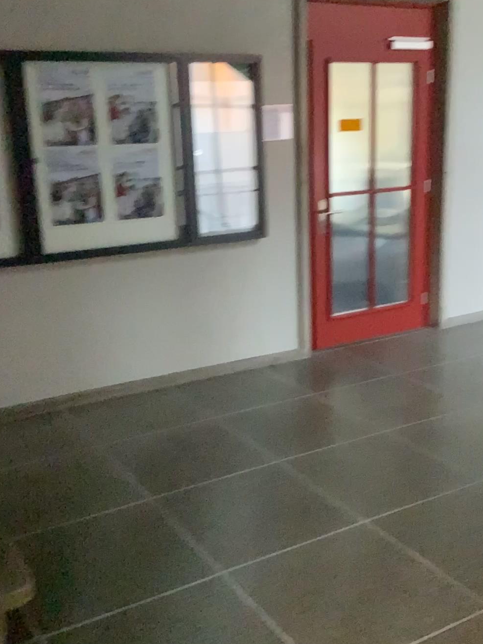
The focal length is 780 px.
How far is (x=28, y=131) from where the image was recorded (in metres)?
4.25

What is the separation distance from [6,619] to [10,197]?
2567mm

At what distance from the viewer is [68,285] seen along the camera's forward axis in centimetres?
459

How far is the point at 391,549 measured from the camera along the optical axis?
119 inches

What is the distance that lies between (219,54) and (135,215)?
1.10 m

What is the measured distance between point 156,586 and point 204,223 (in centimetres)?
261

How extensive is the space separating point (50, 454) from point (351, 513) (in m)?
1.58

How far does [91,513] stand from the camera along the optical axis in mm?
3375

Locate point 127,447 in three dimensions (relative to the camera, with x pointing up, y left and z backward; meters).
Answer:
(-0.64, 0.58, -4.06)

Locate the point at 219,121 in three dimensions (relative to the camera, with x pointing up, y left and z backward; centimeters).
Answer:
(124, 14, -481)

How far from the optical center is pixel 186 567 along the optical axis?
116 inches

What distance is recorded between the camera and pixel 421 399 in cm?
458

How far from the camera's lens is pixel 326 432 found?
13.7ft

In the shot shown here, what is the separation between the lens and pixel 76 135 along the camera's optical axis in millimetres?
4408

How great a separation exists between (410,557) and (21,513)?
162cm

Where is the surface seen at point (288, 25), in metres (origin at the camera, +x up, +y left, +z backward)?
(1.86, -0.30, -4.87)

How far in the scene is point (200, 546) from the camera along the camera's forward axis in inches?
122

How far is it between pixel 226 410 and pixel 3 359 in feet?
4.25
